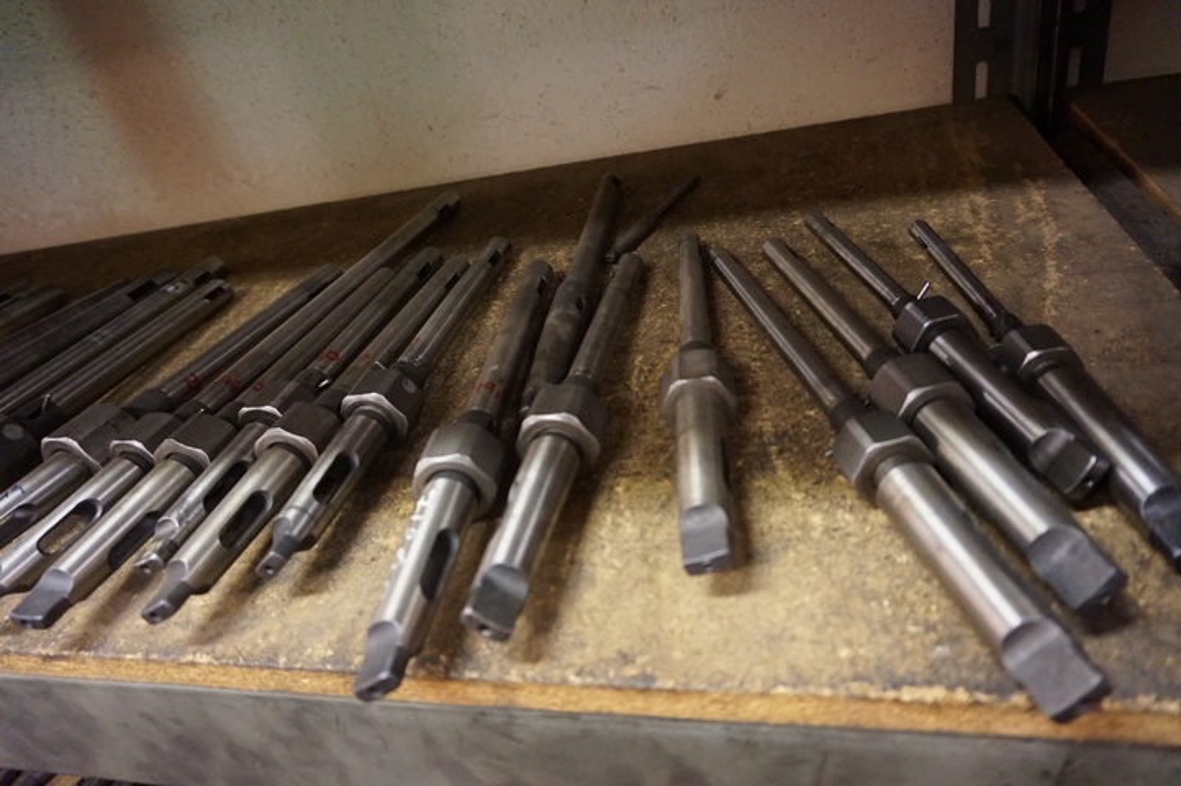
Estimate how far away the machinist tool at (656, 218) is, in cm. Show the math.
Opposite edges: (608, 263), (696, 175)
Physical size parallel to the image plane ~ 12.8 cm
Size in the image = sqrt((696 - 608)**2 + (263 - 175)**2) = 124 px
Focal length ~ 790 px
Depth = focal length * physical size / size in the image = 790 * 12.8 / 124 = 81.5 cm
